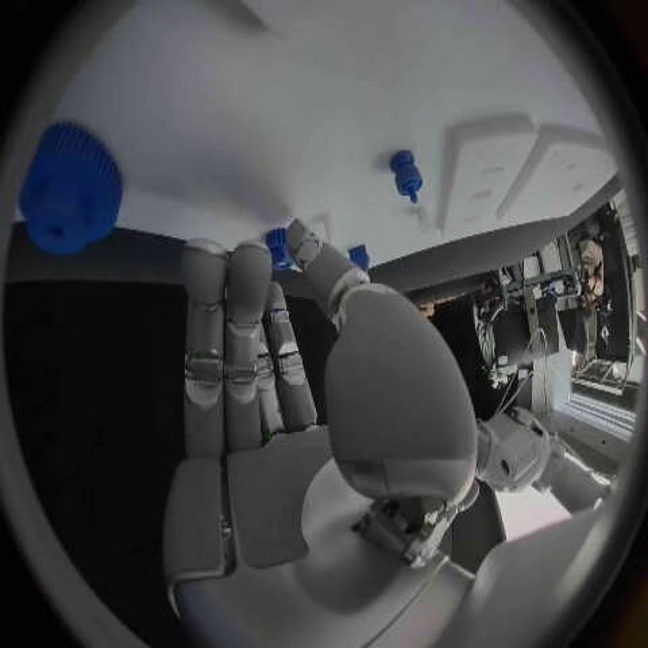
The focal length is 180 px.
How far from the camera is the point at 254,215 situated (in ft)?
0.34

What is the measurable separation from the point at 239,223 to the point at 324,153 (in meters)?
0.07

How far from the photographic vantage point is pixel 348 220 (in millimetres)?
129

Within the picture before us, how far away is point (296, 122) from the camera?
0.176ft

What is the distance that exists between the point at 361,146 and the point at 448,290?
1.25 m

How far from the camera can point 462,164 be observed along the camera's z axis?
64 mm

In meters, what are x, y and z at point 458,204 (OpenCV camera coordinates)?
(0.103, -0.070, 0.100)

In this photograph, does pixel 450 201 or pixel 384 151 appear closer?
pixel 384 151

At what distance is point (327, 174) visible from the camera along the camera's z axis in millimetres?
83

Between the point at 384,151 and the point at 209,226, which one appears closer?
the point at 384,151

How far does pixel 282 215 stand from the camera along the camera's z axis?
0.11 metres

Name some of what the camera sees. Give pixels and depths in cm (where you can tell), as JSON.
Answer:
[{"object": "blue peg", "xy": [404, 173], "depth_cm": 7.1}, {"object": "blue gear", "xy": [60, 188]}]

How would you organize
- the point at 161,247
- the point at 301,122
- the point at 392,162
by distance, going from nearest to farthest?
the point at 301,122 < the point at 392,162 < the point at 161,247

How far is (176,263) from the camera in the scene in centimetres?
13.4

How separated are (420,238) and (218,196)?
0.613 ft

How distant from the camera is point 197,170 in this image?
0.06 m

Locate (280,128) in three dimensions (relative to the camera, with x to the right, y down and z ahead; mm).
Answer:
(-15, -61, 55)

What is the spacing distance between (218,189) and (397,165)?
9.1 centimetres
